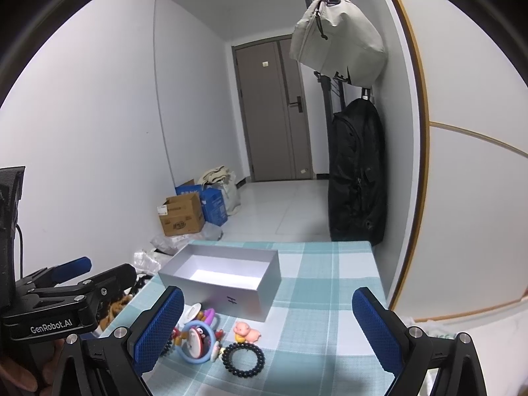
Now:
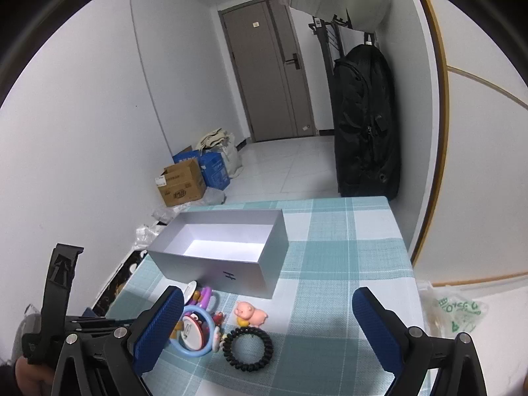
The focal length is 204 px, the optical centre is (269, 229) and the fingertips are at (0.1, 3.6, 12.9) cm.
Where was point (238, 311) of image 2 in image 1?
[237, 329]
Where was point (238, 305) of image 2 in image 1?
[237, 324]
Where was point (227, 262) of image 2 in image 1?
[230, 288]
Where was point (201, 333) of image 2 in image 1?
[202, 344]
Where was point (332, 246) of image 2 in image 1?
[318, 282]
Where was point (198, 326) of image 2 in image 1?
[200, 338]
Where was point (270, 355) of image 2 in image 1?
[262, 365]
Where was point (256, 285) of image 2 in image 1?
[252, 310]
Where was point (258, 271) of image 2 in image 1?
[256, 297]
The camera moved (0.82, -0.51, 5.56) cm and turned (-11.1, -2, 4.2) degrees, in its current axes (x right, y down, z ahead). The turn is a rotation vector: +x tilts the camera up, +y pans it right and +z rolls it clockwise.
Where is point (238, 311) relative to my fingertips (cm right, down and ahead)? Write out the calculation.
In image 1: (237, 329)
Lens distortion: too large to triangulate
Estimated depth ≈ 20.3 cm
Right of the camera ≈ -3.3 cm
Down from the camera ≈ 8.7 cm
From the fingertips = (right, down, depth) - fingertips = (-3.3, 8.7, 20.3) - (0.1, 3.6, 12.9) = (-3.4, 5.1, 7.4) cm
Between the fingers? no
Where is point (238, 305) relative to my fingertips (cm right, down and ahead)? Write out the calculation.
In image 1: (237, 324)
Lens distortion: too large to triangulate
Estimated depth ≈ 20.7 cm
Right of the camera ≈ -3.3 cm
Down from the camera ≈ 8.2 cm
From the fingertips = (right, down, depth) - fingertips = (-3.3, 8.2, 20.7) - (0.1, 3.6, 12.9) = (-3.4, 4.6, 7.8) cm
Between the fingers? no
